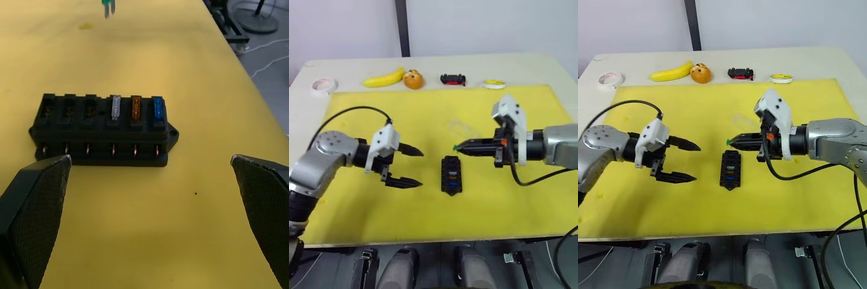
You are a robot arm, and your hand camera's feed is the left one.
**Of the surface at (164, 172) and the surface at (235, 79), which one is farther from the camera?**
surface at (235, 79)

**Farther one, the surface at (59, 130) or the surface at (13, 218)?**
surface at (59, 130)

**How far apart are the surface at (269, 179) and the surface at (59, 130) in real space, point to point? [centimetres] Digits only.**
11.8

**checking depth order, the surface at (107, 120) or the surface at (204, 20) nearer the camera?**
surface at (107, 120)

